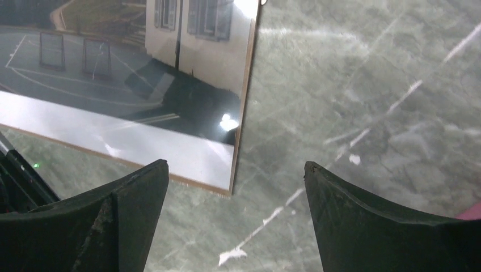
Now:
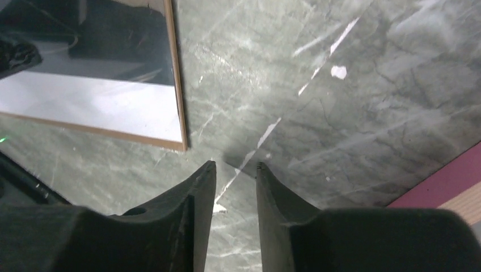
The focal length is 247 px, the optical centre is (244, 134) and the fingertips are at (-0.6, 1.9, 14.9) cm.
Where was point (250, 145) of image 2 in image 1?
[280, 202]
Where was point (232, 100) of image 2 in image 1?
[273, 166]
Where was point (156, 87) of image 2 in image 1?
[217, 146]
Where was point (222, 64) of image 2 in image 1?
[271, 140]
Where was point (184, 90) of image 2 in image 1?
[238, 153]
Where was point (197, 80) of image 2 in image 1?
[248, 147]
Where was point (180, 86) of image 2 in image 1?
[235, 149]
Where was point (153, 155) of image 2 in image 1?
[193, 199]
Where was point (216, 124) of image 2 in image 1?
[255, 182]
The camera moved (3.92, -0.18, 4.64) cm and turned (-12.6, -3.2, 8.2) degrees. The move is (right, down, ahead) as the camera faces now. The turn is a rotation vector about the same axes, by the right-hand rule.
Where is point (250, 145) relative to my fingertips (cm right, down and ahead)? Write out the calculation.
Match in image 1: (280, 202)
Lens distortion: small
Without the rotation = (280, 202) rotated by (12.6, 3.2, -8.2) degrees = (298, 140)
Parallax in x = 298 - 250 = 48 px
Pixels from centre = 298 - 244 = 54 px
Depth = (focal length · move right - pixels from centre · move ahead) / parallax = (247 · 3.92 - 54 · 4.64) / 48 = (968.24 - 250.56) / 48 = 717.68 / 48 = 15.0 cm
Right of the camera = (x - centre x) · depth / focal length = (250 - 244) · 15.0 / 247 = 0.4 cm
Down from the camera = (y - centre y) · depth / focal length = (145 - 134) · 15.0 / 247 = 0.7 cm
From the fingertips = (right, down, depth) - fingertips = (0.4, 0.7, 15.0) - (-0.6, 1.9, 14.9) = (1.0, -1.2, 0.1) cm
Between the fingers? maybe
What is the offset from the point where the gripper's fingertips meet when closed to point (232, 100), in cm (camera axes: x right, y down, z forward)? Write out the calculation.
Match in image 1: (273, 166)
Lens distortion: small
Without the rotation = (273, 166) rotated by (12.6, 3.2, -8.2) degrees = (287, 106)
Parallax in x = 287 - 232 = 55 px
Pixels from centre = 287 - 244 = 43 px
Depth = (focal length · move right - pixels from centre · move ahead) / parallax = (247 · 3.92 - 43 · 4.64) / 55 = (968.24 - 199.52) / 55 = 768.72 / 55 = 14.0 cm
Right of the camera = (x - centre x) · depth / focal length = (232 - 244) · 14.0 / 247 = -0.7 cm
Down from the camera = (y - centre y) · depth / focal length = (100 - 134) · 14.0 / 247 = -1.9 cm
From the fingertips = (right, down, depth) - fingertips = (-0.7, -1.9, 14.0) - (-0.6, 1.9, 14.9) = (-0.1, -3.8, -0.9) cm
Between the fingers? no
